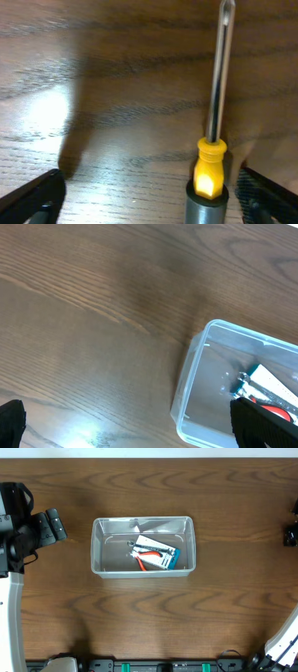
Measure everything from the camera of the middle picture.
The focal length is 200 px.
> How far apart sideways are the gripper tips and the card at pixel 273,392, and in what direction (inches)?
9.7 to the right
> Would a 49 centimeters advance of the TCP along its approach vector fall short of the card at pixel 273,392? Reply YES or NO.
NO.
